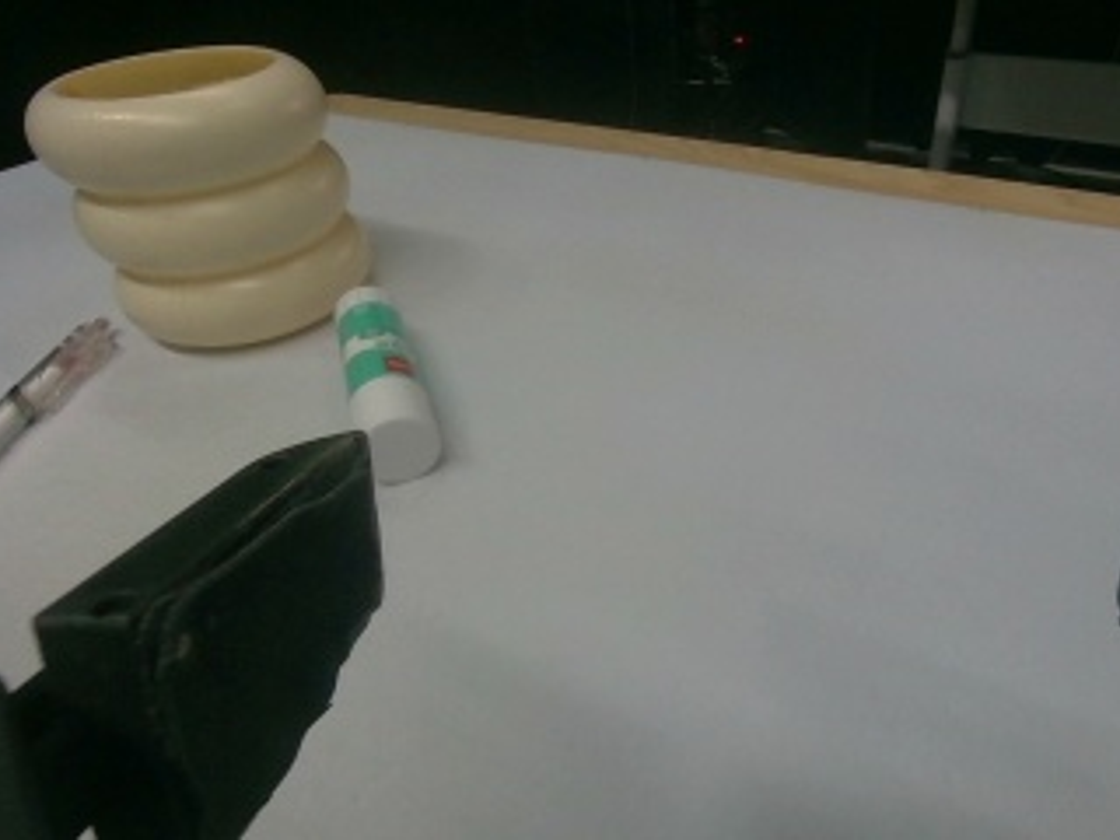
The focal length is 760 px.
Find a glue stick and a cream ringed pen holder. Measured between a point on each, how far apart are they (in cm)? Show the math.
Glue stick: at (390, 411), depth: about 23.7 cm
Cream ringed pen holder: at (180, 131), depth: about 25.9 cm
Gap in the image plane: about 12.6 cm
Depth gap = 25.9 - 23.7 = 2.2 cm
Total distance = sqrt(gap in the image plane^2 + depth gap^2) = sqrt(12.6^2 + 2.2^2) = 12.8 cm
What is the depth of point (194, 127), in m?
0.26
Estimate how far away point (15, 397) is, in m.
0.28
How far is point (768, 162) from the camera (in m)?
0.51
